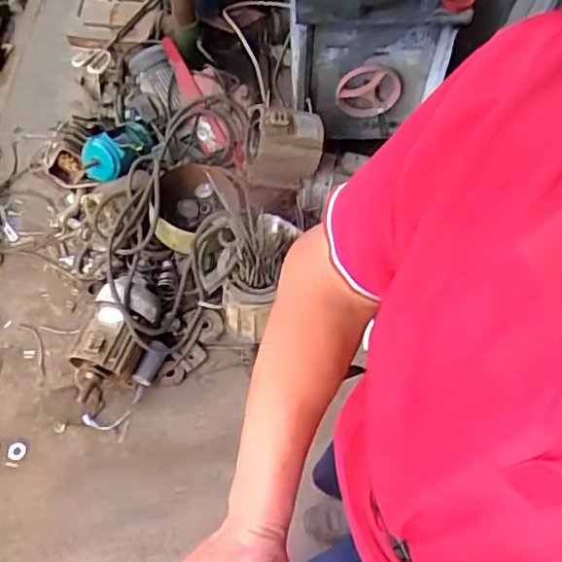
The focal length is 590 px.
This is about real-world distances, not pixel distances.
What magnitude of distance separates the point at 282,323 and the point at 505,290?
0.261 metres

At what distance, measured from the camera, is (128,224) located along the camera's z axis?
63.79 inches

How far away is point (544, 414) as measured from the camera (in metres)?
0.274

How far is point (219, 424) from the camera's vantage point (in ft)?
5.038

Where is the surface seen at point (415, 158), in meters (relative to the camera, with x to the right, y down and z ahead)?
(0.072, -0.065, 0.314)

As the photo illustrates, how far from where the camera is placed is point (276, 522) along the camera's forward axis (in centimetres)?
51.1

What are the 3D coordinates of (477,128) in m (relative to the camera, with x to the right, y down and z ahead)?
(0.095, -0.073, 0.285)

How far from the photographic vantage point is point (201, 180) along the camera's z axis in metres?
1.671

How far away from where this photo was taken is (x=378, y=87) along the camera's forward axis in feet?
5.435

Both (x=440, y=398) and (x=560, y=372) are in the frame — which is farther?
(x=440, y=398)

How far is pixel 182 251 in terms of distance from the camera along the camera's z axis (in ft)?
5.434

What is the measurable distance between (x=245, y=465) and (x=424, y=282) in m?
0.280

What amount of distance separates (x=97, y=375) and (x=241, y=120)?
2.961 feet

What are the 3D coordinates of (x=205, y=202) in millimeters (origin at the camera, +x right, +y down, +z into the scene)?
(-220, -228, 1718)

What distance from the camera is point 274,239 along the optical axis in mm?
1357

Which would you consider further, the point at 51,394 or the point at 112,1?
the point at 112,1

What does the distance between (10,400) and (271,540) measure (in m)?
1.247

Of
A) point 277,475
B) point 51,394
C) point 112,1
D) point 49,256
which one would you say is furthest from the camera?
point 112,1

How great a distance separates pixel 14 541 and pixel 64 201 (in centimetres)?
99.1

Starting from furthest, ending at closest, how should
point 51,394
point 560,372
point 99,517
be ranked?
point 51,394 → point 99,517 → point 560,372

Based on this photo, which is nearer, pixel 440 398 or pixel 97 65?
pixel 440 398

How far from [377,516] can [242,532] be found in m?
0.133

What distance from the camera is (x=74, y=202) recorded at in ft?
5.841
